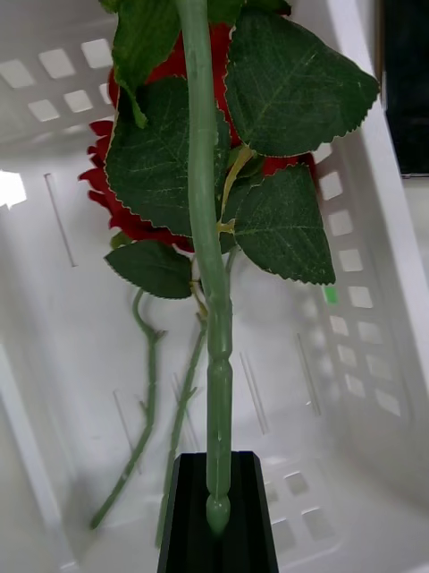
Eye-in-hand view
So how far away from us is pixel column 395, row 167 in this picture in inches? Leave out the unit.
7.5
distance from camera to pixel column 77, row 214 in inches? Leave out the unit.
10.6
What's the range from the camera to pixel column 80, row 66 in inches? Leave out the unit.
8.5
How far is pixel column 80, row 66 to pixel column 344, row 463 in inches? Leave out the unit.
13.4
